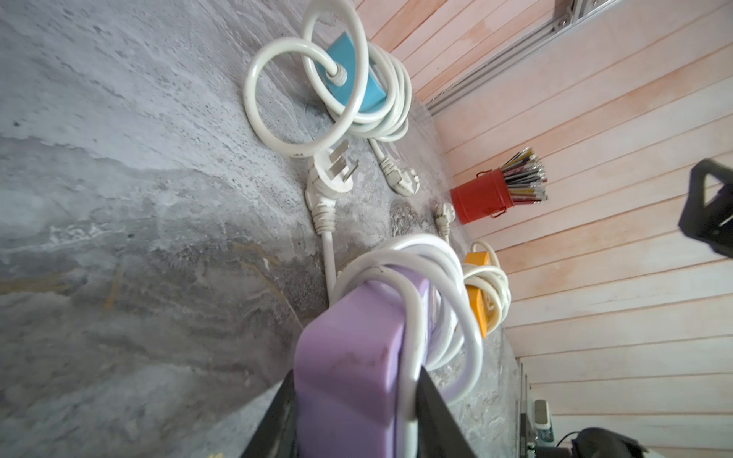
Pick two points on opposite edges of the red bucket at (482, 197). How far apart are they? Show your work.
Actual size ≈ 8.3 cm
Opposite edges: (474, 179), (487, 215)
Apparent size = √((487 − 474)² + (215 − 179)²) = 38 px
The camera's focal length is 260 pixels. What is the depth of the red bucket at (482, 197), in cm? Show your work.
Depth = focal length × actual size ÷ apparent size = 260 × 8.3 ÷ 38 = 56.8 cm
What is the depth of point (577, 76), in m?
0.622
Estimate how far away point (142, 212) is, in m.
0.101
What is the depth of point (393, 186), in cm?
31.2
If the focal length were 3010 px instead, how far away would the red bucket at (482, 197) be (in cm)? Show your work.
Depth = focal length × actual size ÷ apparent size = 3010 × 8.3 ÷ 38 = 657.4 cm
